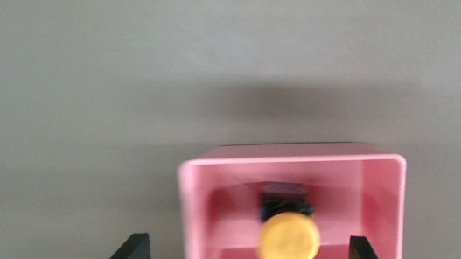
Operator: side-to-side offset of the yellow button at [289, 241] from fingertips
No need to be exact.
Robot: Close to 0.02 meters right.
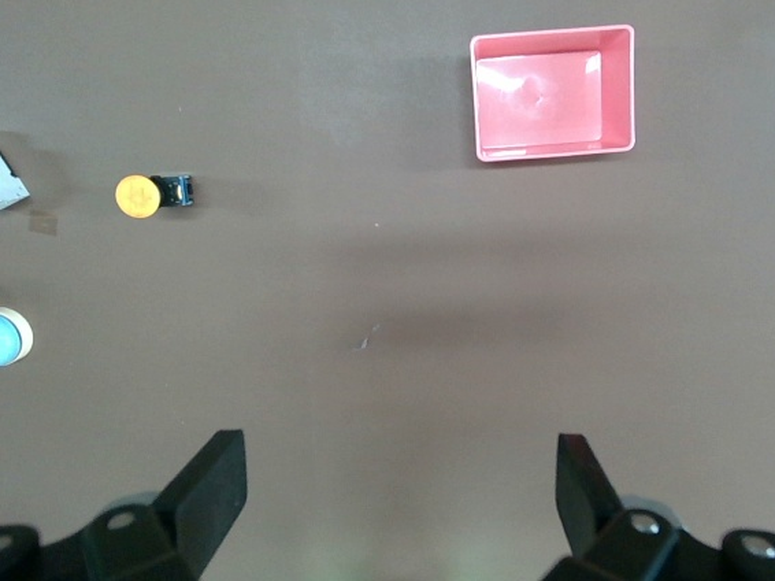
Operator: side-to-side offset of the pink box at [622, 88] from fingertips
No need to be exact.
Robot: Close to 0.18 meters right.
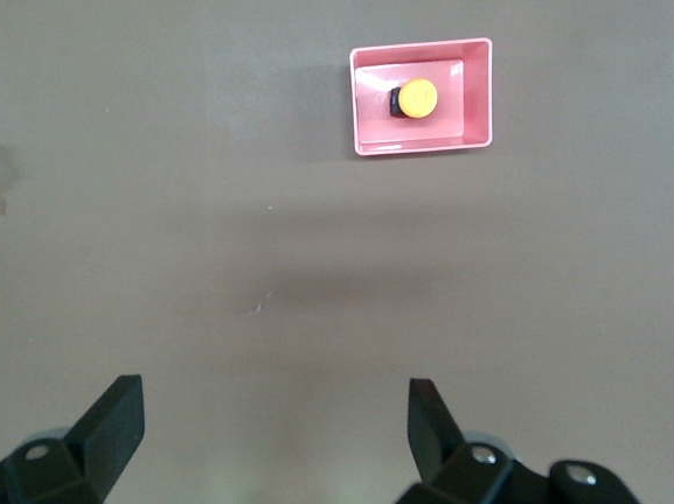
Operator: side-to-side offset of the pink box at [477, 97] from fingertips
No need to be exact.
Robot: Close to 0.20 meters right.
